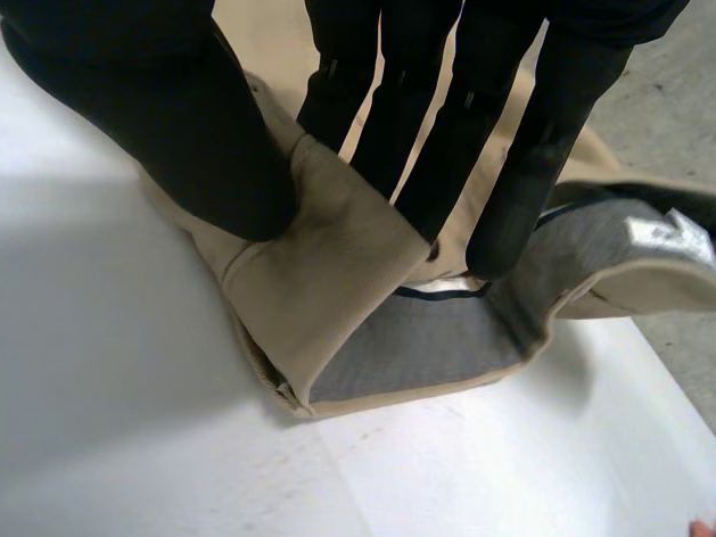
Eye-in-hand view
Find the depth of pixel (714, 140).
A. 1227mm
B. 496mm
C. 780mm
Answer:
B. 496mm
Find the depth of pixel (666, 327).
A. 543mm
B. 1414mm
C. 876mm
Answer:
A. 543mm
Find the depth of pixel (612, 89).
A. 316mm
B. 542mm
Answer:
B. 542mm
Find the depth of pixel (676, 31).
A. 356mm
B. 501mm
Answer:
B. 501mm
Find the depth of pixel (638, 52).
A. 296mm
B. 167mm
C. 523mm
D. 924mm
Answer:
C. 523mm
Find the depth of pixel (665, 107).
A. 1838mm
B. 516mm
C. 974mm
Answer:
B. 516mm
